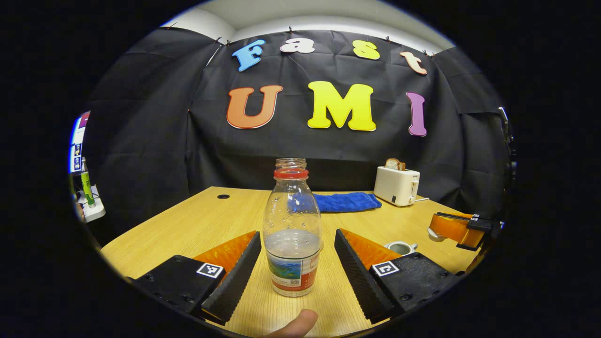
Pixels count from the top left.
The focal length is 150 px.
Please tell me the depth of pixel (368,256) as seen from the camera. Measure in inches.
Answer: Roughly 3.5 in
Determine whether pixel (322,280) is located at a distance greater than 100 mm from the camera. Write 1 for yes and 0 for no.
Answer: 1
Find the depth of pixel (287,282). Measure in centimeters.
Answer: Roughly 11.5 cm
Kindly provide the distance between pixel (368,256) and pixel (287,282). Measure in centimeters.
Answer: Roughly 9.4 cm
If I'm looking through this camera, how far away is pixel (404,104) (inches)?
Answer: Roughly 22.8 in
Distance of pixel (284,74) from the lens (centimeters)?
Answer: Roughly 62.3 cm
